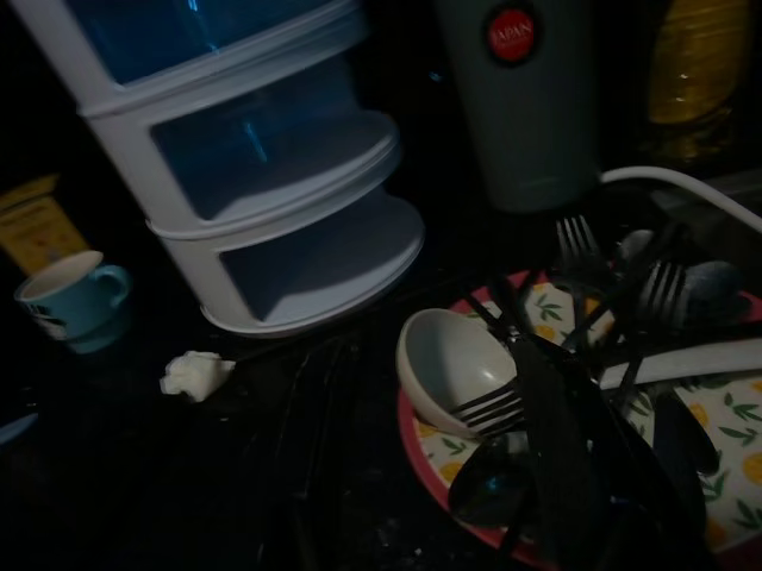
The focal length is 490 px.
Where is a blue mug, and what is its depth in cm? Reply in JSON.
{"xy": [72, 299], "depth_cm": 45.0}
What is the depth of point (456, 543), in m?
0.231
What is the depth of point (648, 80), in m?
0.452
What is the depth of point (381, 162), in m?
0.389
